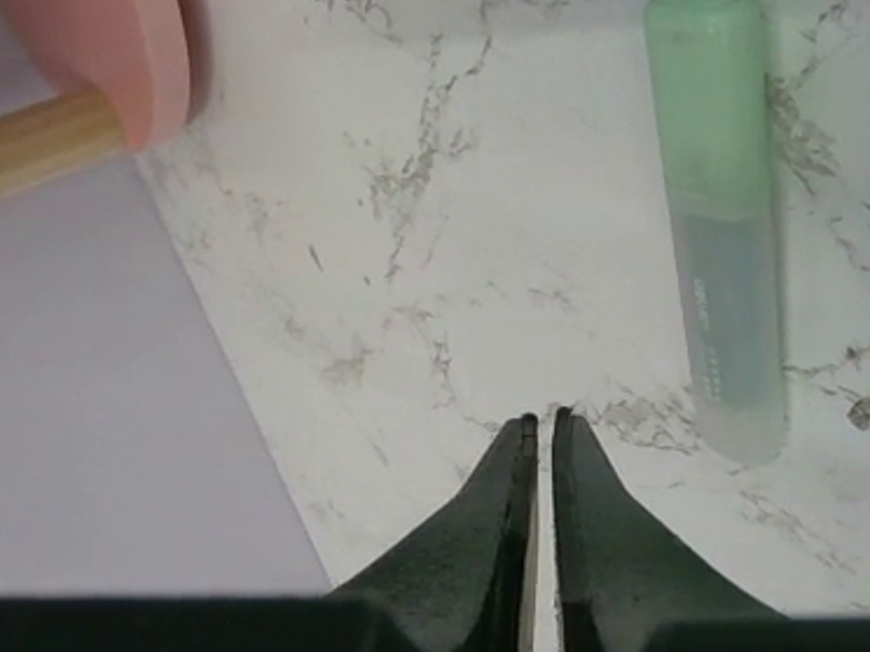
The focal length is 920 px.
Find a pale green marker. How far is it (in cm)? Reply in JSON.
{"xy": [707, 33], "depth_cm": 17.7}
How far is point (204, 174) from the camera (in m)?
0.432
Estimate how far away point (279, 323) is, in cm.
45.8
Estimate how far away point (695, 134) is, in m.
0.190
